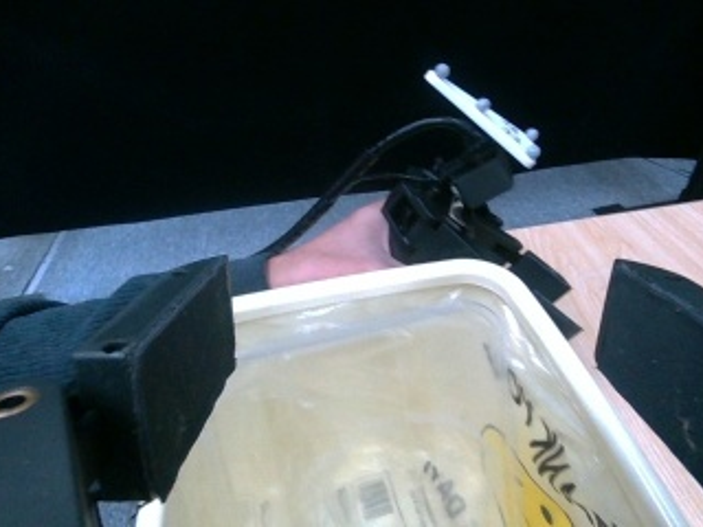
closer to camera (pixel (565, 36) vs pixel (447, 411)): Pixel (447, 411)
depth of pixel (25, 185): 1105 mm
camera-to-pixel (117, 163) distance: 1104 mm
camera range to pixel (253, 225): 1362 mm
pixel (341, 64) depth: 1024 mm
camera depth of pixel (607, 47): 1074 mm
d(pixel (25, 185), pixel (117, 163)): 215 mm
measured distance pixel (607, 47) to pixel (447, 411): 1127 mm
